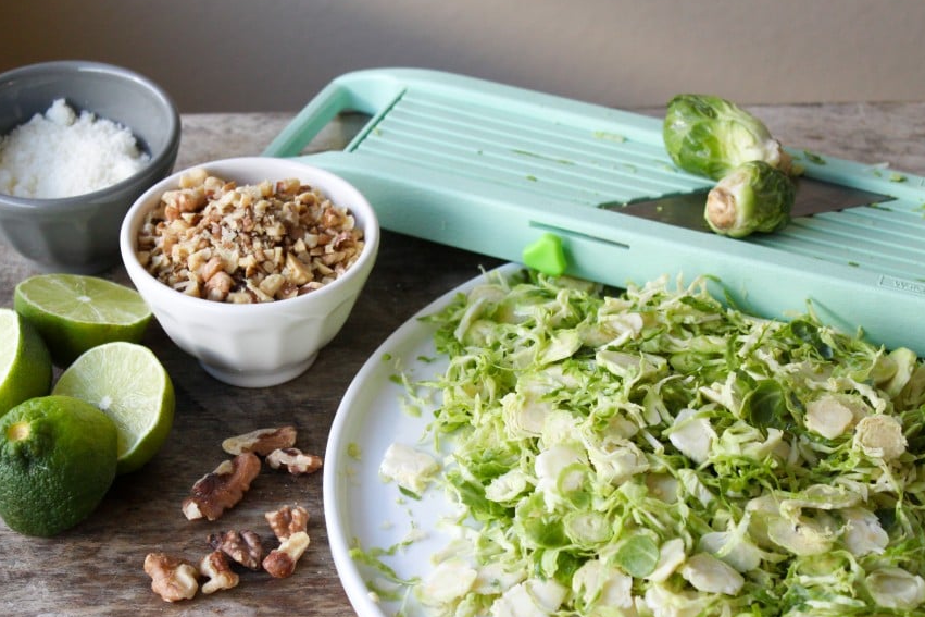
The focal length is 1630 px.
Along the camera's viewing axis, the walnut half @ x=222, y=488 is 23 inches out.
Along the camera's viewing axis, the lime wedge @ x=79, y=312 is 24 inches out.
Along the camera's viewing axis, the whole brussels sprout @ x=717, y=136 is 26 inches out.
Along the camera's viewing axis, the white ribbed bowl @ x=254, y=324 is 23 inches out.
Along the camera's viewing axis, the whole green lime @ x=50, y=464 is 21 inches out.
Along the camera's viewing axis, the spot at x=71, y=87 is 27 inches out.
